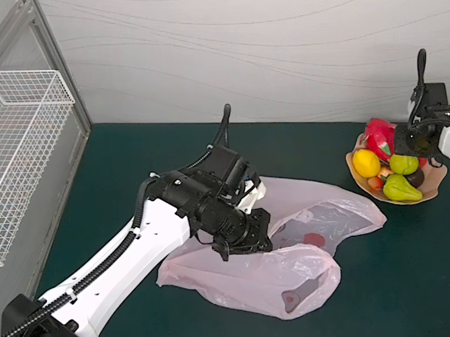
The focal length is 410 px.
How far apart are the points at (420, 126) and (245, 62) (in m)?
0.53
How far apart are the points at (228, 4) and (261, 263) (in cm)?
61.2
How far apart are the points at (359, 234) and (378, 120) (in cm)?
31.9
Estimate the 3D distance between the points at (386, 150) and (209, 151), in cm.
57.0
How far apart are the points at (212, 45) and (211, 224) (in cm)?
63.7
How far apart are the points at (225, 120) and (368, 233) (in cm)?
48.1
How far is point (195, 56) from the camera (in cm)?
109.8
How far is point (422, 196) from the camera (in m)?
1.01
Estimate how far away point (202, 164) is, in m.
0.64
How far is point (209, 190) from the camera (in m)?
0.56
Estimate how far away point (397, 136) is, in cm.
95.9
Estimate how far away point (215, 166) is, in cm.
62.4
